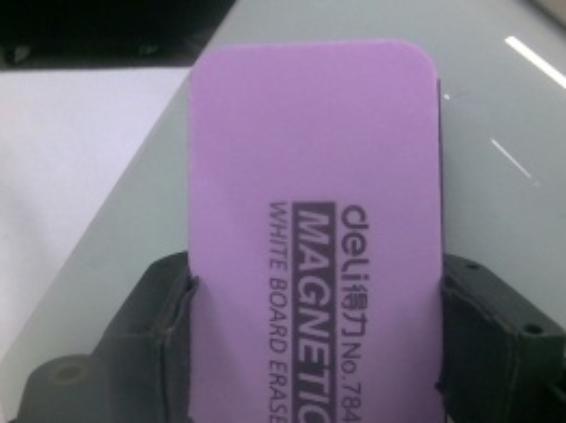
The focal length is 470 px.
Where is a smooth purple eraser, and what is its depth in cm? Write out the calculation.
Location: (318, 415)
Endpoints: (201, 279), (439, 279)
Apparent span = 439 - 201 = 238 px
Actual span ≈ 4.4 cm
Depth = focal length * actual span / apparent span = 470 * 4.4 / 238 = 8.7 cm
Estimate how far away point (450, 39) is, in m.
0.11
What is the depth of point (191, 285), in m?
0.09
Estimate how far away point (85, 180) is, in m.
0.39
